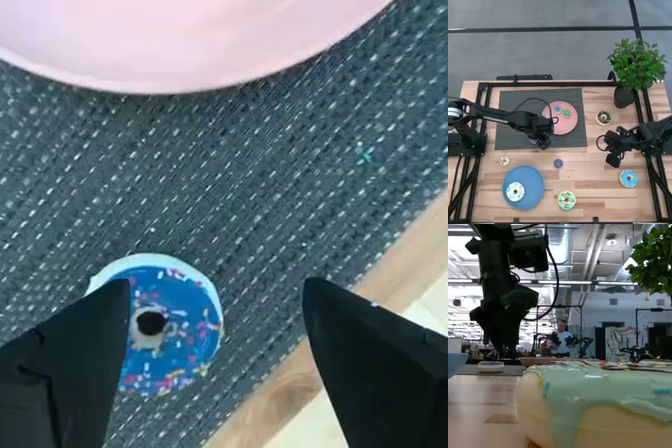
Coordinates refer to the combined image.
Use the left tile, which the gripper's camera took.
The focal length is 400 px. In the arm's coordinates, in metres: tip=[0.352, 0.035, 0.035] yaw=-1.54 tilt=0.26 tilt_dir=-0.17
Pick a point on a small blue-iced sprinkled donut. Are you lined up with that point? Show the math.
Small blue-iced sprinkled donut: at (157, 325)
Where the gripper would land: (208, 276)
Error right in the picture ≈ -0.018 m
Error up in the picture ≈ -0.016 m
Picture right, in the arm's axes = (cos(yaw), sin(yaw)) = (cos(-1.54), sin(-1.54)) = (0.031, -1.000)
Picture up, in the arm's axes = (-sin(yaw), cos(yaw)) = (1.000, 0.031)
Move = error right * picture right + error up * picture up = -0.018 * (0.031, -1.000) + (-0.016) * (1.000, 0.031) = (-0.017, 0.018) m
Goal = tip + move = (0.352, 0.035) + (-0.017, 0.018) = (0.335, 0.053) m
Length of the move = sqrt((-0.017)^2 + 0.018^2) = 0.025 m
Lined up (within 0.02 m)? 0.025 >= 0.02, so no
